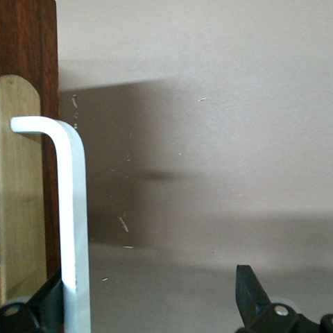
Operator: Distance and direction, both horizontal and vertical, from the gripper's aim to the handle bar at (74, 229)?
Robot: left 3.5 cm, up 3.9 cm
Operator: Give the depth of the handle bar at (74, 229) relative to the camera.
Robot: 12.2 cm
